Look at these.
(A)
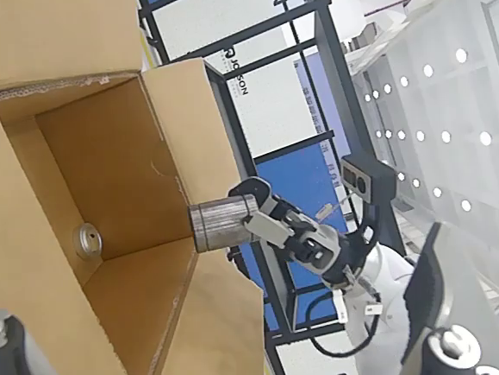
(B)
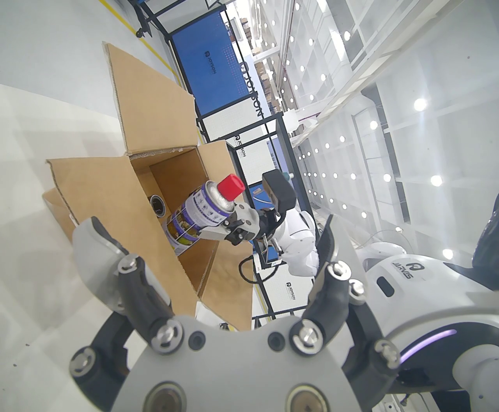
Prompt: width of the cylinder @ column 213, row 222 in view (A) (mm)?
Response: 60 mm

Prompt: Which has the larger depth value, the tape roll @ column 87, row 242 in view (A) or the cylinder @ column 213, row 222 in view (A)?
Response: the tape roll

